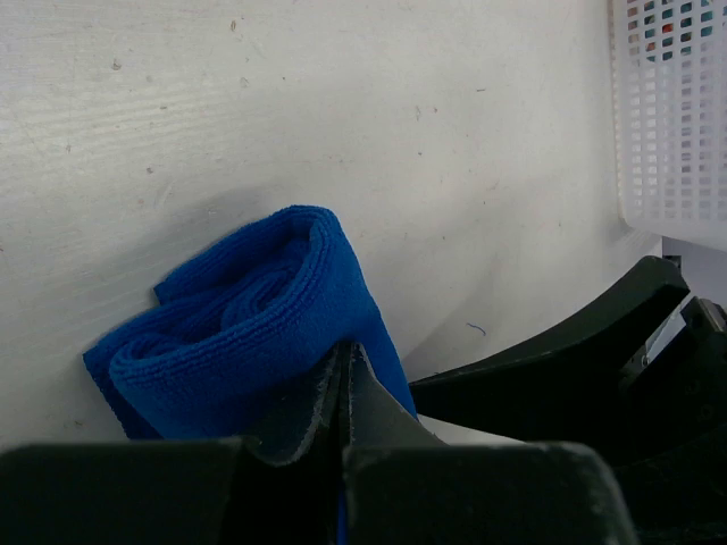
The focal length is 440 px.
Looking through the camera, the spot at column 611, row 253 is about 0.448 metres away.
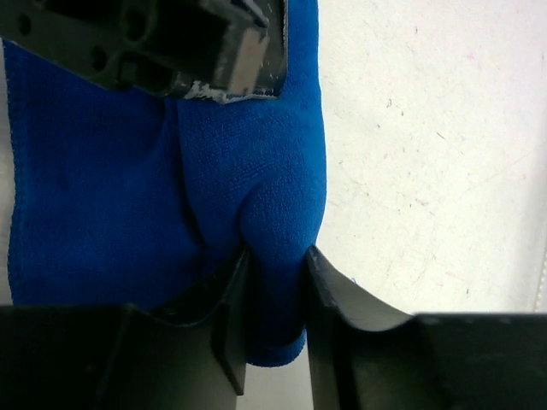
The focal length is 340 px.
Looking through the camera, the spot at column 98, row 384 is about 0.030 metres away.
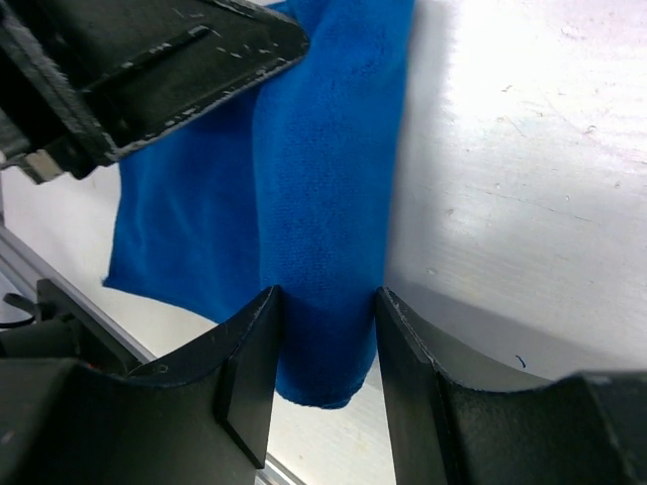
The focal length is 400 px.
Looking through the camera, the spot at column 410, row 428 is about 0.086 metres away.
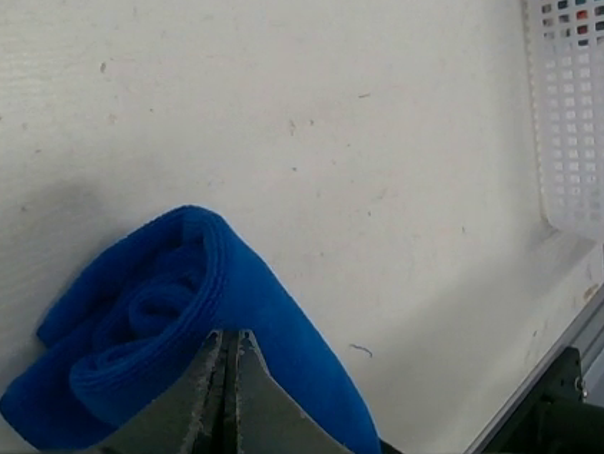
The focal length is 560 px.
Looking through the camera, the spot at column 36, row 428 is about 0.174 metres away.
